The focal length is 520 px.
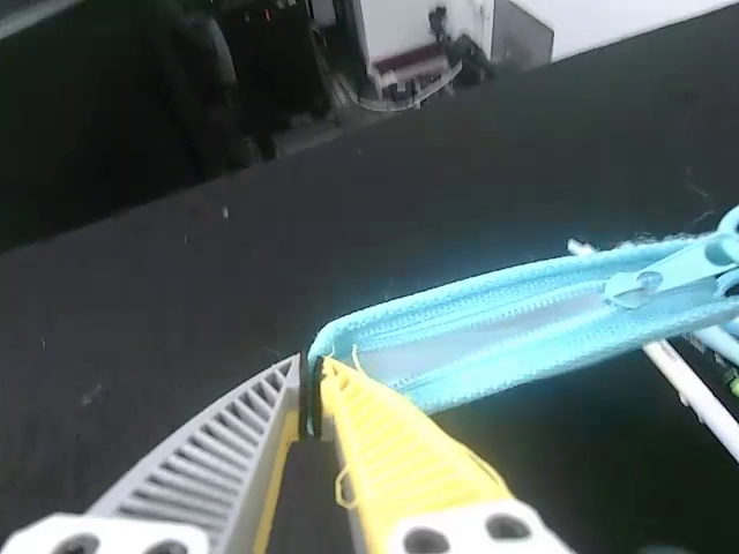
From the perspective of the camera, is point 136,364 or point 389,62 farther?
point 389,62

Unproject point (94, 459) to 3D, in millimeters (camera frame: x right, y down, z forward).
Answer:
(-174, 126, 350)

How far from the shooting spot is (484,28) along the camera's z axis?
4.942 ft

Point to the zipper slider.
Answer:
[644,283]

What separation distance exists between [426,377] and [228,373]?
0.828 ft

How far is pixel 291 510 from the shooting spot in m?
0.305

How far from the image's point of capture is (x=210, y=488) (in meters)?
0.083

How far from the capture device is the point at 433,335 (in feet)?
0.487

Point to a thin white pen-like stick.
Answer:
(693,398)

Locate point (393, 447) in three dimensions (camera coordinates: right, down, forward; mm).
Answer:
(7, 32, 94)

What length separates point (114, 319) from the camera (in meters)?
0.422

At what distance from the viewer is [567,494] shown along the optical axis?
28.2cm

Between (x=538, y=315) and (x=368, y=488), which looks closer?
(x=368, y=488)

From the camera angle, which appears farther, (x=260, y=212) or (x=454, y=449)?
(x=260, y=212)

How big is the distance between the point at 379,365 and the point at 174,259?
34.6 cm

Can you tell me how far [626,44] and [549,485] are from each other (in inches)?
16.74

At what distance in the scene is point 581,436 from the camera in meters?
0.300

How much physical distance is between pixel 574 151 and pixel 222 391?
334mm

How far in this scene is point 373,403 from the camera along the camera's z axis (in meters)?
0.109
